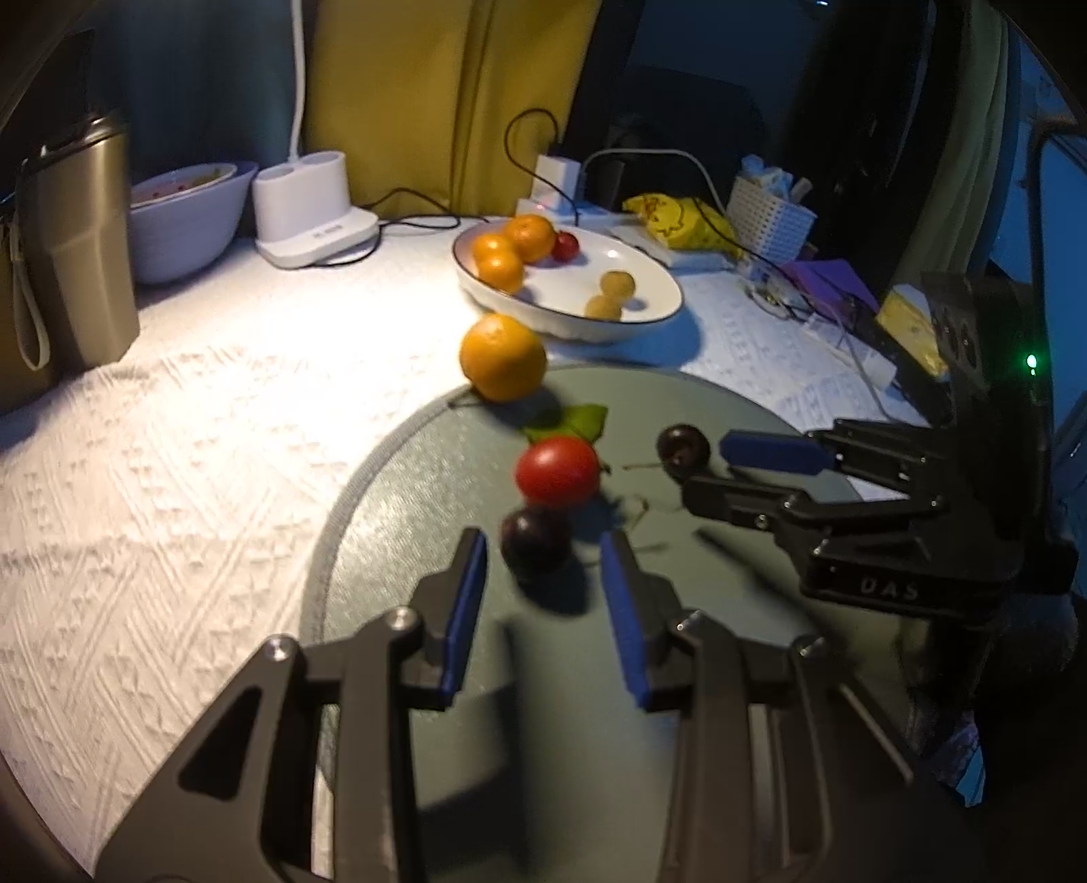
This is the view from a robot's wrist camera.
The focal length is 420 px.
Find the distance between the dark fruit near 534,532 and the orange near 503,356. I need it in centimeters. about 8.3 cm
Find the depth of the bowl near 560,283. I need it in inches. about 12.4 in
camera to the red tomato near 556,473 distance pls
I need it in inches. about 6.2 in
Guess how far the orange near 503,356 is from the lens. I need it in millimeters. about 182 mm
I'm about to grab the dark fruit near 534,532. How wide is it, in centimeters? about 2.5 cm
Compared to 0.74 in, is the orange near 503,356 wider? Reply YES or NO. YES
